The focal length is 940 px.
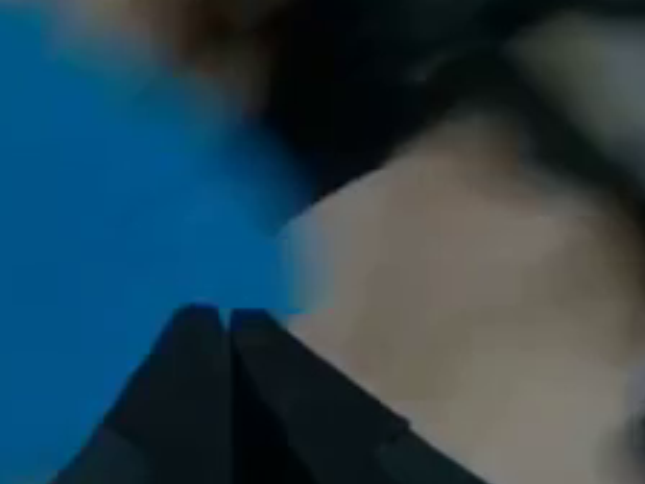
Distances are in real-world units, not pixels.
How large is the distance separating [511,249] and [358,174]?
8.98 inches

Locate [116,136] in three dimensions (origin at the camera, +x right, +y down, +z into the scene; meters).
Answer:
(-0.063, -0.032, 0.277)

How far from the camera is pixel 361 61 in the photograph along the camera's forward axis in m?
0.339

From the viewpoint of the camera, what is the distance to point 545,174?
26.01 inches

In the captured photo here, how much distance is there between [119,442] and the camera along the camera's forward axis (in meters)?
0.070

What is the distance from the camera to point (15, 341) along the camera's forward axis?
24.3 centimetres

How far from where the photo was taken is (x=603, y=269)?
655mm

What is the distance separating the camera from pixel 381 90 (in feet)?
1.110

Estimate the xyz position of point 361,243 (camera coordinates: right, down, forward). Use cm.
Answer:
(1.6, 0.0, 45.6)

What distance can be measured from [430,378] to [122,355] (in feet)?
0.703

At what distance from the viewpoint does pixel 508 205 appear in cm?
59.3

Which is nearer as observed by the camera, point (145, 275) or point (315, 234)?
point (145, 275)

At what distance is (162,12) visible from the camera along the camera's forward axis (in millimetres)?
420

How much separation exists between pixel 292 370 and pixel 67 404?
0.178 m

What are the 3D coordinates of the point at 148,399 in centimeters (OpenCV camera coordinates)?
(-1.5, 1.3, 7.9)

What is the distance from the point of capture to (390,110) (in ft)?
1.108

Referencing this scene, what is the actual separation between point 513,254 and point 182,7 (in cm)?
25.6

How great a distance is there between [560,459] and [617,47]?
0.273 m

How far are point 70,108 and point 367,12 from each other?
120 millimetres
